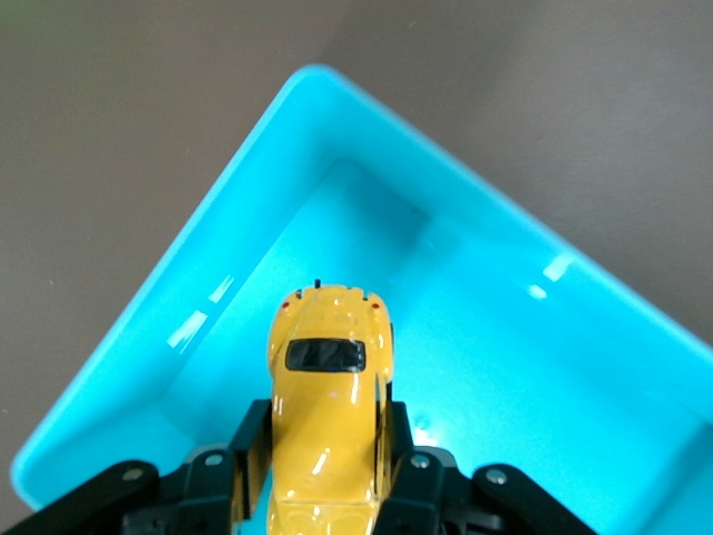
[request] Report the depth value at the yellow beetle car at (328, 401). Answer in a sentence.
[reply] The yellow beetle car at (328, 401) sits 0.143 metres from the camera.
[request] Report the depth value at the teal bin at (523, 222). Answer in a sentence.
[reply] The teal bin at (523, 222) sits 0.197 metres from the camera.
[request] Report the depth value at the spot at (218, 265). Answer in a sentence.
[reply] The spot at (218, 265) sits 0.240 metres from the camera.
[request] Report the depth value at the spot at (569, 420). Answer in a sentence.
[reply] The spot at (569, 420) sits 0.269 metres from the camera.
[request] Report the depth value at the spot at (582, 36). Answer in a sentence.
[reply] The spot at (582, 36) sits 0.268 metres from the camera.
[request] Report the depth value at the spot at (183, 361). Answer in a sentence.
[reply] The spot at (183, 361) sits 0.289 metres from the camera.
